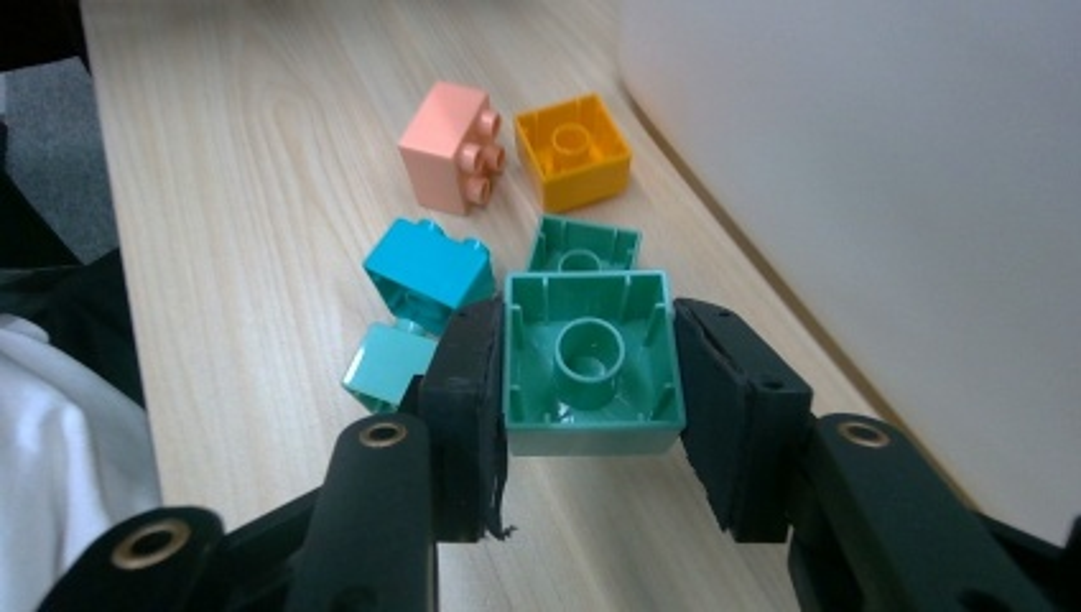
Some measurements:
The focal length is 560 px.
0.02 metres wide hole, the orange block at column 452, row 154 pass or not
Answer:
no
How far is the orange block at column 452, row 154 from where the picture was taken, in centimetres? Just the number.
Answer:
17.5
